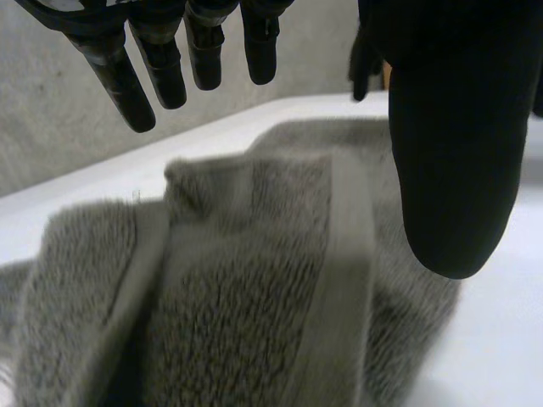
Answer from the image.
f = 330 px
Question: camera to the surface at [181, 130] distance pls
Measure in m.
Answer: 0.765 m.

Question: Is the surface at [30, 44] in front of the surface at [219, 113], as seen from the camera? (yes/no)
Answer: yes

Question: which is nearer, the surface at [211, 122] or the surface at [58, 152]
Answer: The surface at [58, 152], I think.

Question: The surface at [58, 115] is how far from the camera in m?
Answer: It's roughly 0.598 m from the lens.

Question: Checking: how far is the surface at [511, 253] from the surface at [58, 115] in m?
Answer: Roughly 0.699 m in a straight line.

